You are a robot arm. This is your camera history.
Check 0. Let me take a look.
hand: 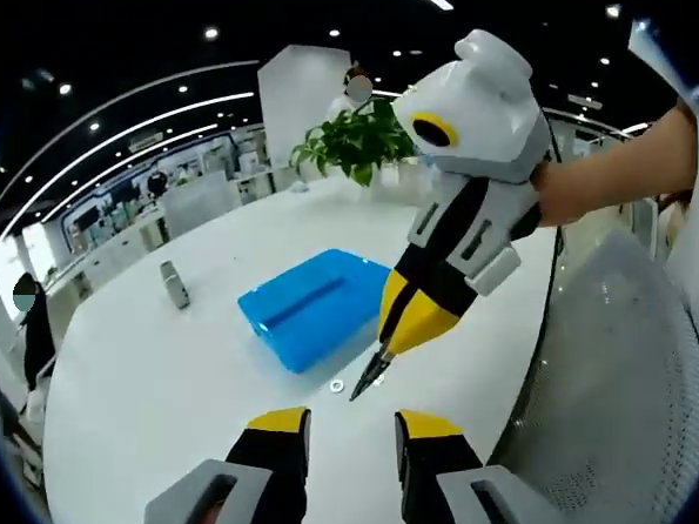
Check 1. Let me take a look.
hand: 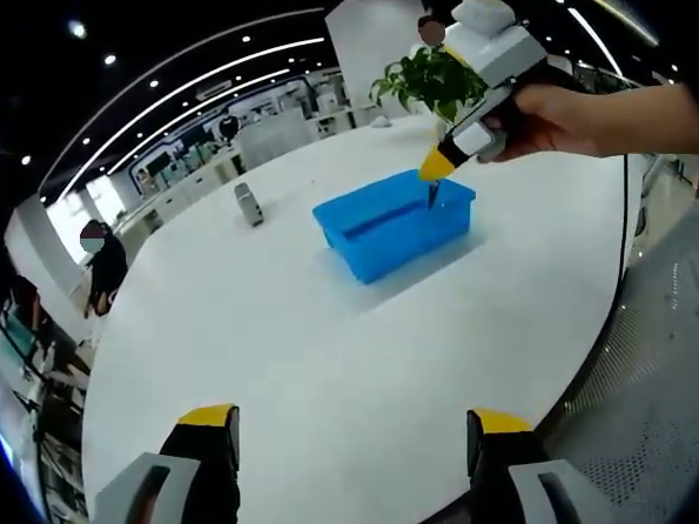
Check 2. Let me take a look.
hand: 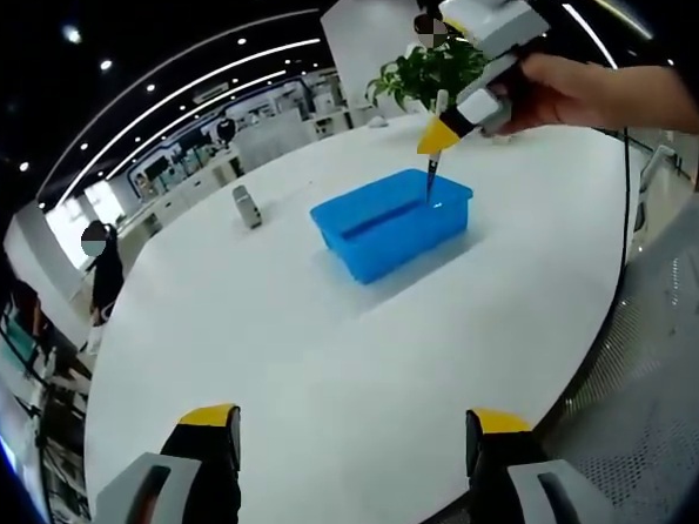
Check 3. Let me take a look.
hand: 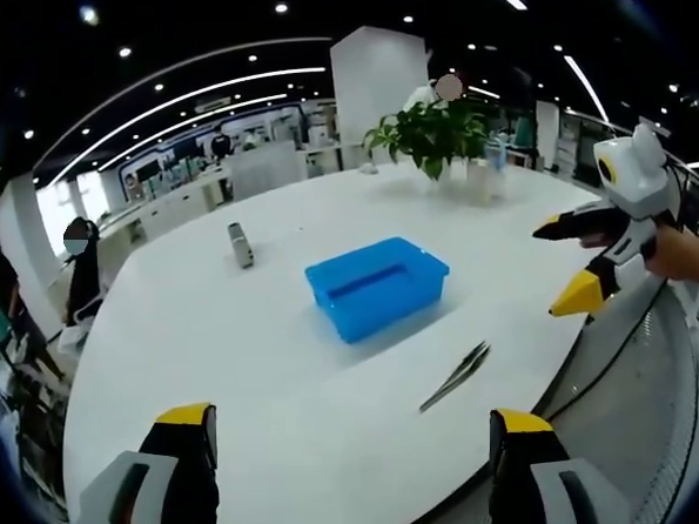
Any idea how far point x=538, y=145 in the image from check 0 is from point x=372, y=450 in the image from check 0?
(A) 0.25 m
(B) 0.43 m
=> (A) 0.25 m
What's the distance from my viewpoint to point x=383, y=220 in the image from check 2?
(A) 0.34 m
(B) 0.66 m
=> (A) 0.34 m
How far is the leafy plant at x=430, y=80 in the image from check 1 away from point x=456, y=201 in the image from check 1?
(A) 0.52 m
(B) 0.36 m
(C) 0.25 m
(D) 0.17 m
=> (A) 0.52 m
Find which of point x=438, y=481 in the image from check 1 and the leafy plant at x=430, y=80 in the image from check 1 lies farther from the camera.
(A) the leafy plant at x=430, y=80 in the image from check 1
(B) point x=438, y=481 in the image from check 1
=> (A) the leafy plant at x=430, y=80 in the image from check 1
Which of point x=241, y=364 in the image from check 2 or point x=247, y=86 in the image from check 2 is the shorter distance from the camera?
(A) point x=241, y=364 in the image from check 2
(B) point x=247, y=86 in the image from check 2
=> (A) point x=241, y=364 in the image from check 2
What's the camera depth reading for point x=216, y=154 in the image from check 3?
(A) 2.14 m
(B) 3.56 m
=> (B) 3.56 m
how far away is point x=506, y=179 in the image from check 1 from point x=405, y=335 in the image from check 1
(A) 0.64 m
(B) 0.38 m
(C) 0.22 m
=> (B) 0.38 m
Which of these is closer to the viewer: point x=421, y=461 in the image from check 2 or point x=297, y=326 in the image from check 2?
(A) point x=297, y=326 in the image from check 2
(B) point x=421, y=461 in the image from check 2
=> (B) point x=421, y=461 in the image from check 2
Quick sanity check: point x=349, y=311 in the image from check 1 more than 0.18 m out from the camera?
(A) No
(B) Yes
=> (B) Yes
